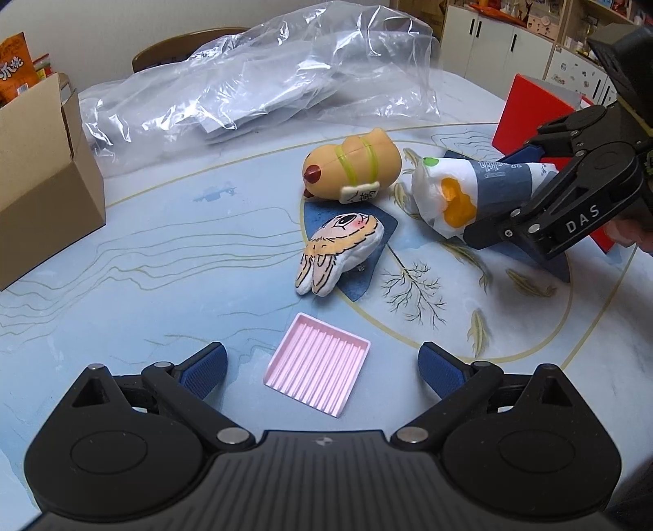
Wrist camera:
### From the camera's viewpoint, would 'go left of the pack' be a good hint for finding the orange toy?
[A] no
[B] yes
[B]

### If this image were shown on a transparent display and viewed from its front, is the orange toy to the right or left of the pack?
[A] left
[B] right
[A]

